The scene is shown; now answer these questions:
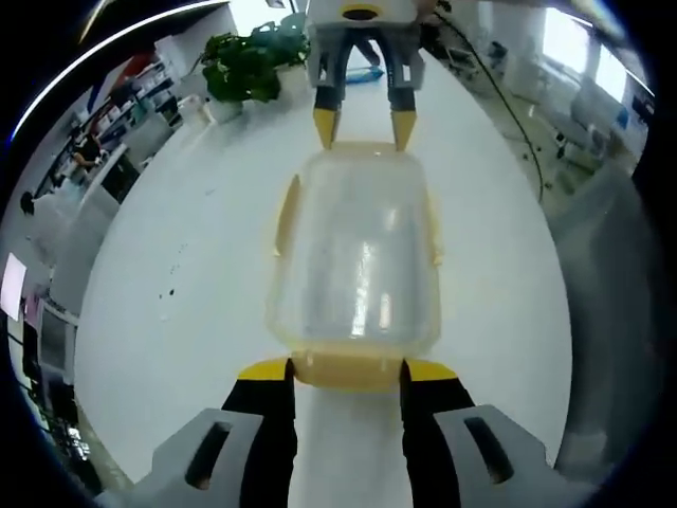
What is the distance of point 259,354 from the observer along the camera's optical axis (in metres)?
0.23

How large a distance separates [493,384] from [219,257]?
39.3 cm

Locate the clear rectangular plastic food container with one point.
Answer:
(359, 260)

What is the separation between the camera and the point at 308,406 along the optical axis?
0.632ft

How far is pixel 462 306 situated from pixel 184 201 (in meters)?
0.54

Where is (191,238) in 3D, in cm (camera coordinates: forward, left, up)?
(33.0, 27.0, 2.9)

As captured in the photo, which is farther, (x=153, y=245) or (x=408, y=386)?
(x=153, y=245)

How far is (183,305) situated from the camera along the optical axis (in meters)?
0.27

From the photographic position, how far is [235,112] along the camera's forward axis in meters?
0.54

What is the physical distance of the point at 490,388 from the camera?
170 millimetres

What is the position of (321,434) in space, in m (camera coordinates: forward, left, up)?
(0.176, 0.025, -0.185)

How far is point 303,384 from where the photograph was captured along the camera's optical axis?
0.671 ft

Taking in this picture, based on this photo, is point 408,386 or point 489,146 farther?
point 489,146

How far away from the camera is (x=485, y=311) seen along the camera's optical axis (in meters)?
0.21

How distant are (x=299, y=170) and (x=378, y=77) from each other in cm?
47.3

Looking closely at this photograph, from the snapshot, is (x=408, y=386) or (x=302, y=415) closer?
(x=408, y=386)

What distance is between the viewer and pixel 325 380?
11.4 centimetres

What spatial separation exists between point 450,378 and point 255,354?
218 millimetres
